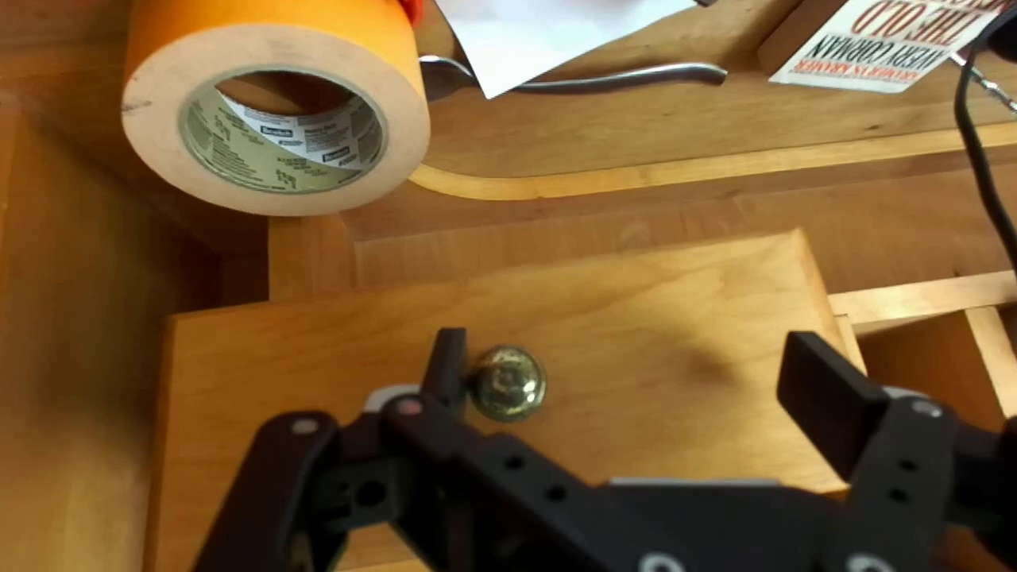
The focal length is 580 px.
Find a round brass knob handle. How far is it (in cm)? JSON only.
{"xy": [508, 384], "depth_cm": 16.8}
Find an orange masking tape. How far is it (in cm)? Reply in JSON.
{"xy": [270, 43], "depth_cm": 19.9}
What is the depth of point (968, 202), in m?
0.488
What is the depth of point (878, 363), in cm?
38.2
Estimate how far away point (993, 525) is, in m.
0.113
